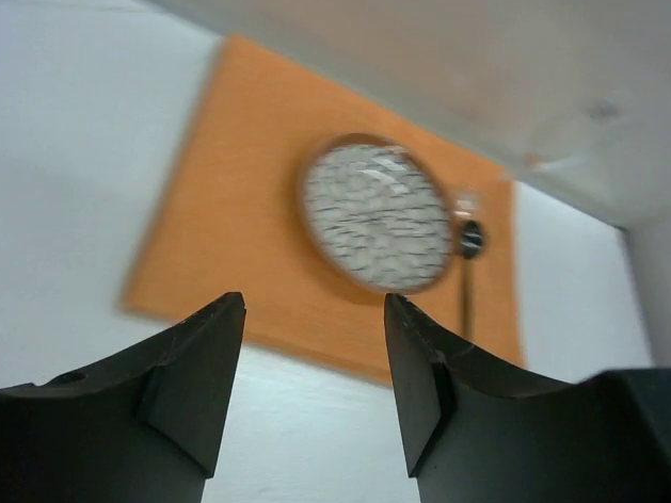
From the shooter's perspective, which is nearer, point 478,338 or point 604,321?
point 478,338

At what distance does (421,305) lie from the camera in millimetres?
482

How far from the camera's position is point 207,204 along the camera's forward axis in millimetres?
401

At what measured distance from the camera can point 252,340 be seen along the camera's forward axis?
37.1cm

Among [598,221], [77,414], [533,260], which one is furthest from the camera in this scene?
[598,221]

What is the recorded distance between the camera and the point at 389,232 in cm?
49.4

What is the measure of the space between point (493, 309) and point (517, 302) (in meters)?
0.05

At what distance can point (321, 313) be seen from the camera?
1.366ft

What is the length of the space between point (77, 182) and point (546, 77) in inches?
22.16

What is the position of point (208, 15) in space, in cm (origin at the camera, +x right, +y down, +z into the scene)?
(-15.5, -28.8, 50.9)

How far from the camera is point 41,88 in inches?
15.28

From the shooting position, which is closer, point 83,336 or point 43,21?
point 83,336

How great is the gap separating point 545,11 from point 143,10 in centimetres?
45.7

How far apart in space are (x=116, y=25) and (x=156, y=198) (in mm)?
215

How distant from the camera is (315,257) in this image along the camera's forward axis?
0.44 meters

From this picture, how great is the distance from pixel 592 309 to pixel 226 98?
0.62 m

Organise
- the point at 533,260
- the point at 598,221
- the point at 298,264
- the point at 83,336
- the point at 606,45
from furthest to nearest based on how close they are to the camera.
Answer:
the point at 598,221 > the point at 533,260 > the point at 606,45 > the point at 298,264 > the point at 83,336

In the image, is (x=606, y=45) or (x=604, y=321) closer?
(x=606, y=45)

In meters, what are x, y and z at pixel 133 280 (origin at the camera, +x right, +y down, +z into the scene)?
(-0.169, 0.025, 0.349)

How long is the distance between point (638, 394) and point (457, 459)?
0.04 metres

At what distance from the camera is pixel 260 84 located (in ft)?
1.59

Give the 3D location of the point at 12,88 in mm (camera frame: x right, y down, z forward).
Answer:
(-292, -147, 376)

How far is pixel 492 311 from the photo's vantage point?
1.715 ft
